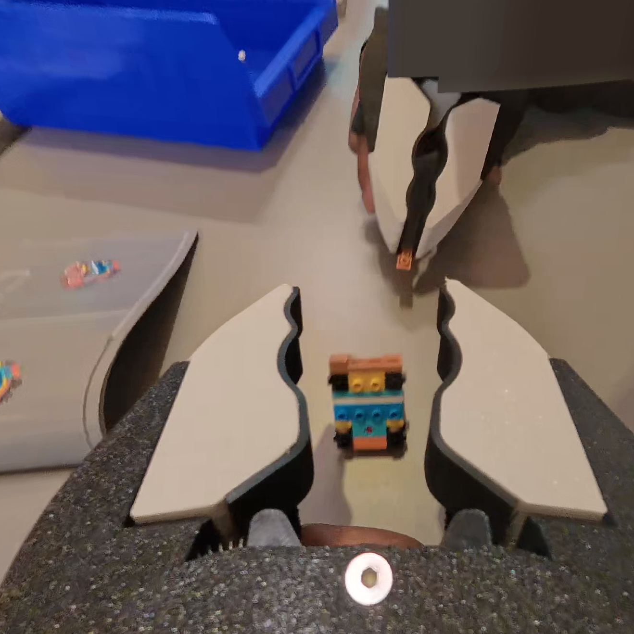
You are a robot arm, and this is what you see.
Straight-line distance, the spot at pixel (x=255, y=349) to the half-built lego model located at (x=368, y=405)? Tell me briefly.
About 9.3 centimetres.
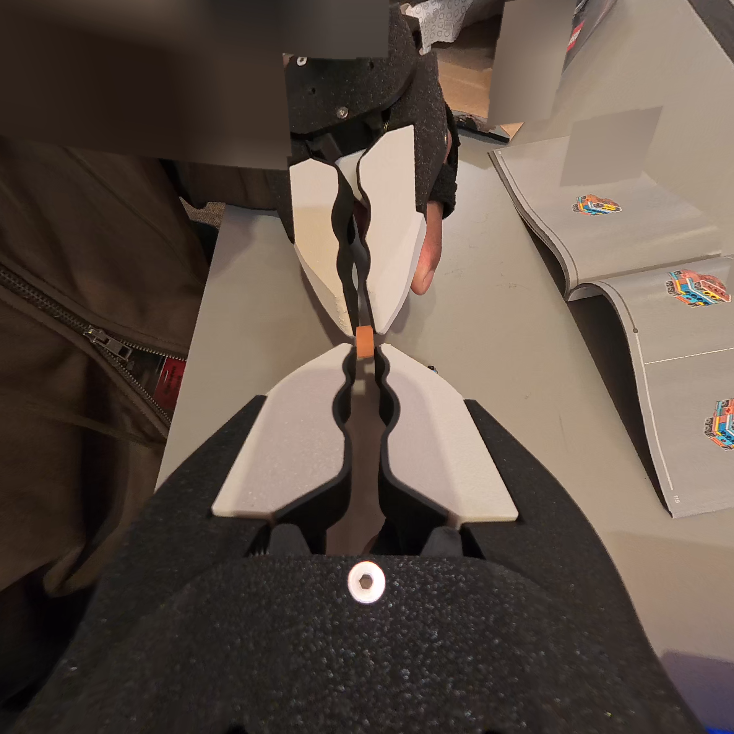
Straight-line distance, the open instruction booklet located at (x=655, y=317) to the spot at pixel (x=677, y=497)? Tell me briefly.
About 11.7 centimetres.
